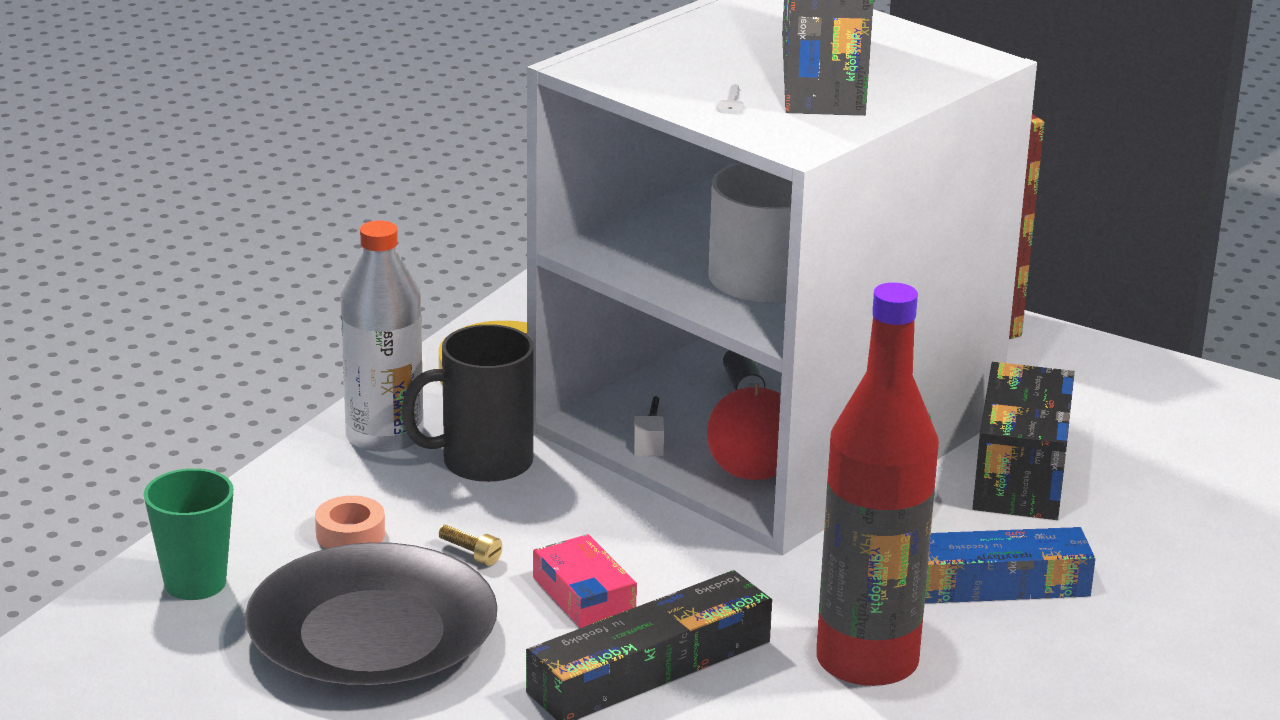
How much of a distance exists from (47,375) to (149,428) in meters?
0.229

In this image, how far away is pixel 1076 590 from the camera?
6.547 ft

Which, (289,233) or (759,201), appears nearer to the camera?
(759,201)

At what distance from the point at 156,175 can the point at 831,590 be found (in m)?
2.812

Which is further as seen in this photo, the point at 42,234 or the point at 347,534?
the point at 42,234

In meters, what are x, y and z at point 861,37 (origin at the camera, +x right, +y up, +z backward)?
(0.165, 0.240, -1.945)

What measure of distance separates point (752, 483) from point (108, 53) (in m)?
3.108

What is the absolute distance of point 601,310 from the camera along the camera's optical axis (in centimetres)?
220.7

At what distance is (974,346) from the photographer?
215.7 centimetres

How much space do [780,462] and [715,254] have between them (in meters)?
0.177

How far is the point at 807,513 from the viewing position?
6.719ft

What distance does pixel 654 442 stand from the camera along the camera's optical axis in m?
2.143

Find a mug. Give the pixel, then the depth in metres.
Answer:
(750, 233), 2.024 metres

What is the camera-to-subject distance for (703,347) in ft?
7.594

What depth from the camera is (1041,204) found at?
3751mm

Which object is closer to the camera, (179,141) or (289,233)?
(289,233)

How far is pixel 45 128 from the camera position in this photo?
4633 millimetres

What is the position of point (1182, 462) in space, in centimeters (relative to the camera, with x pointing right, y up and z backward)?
(45.2, -8.5, -217.9)
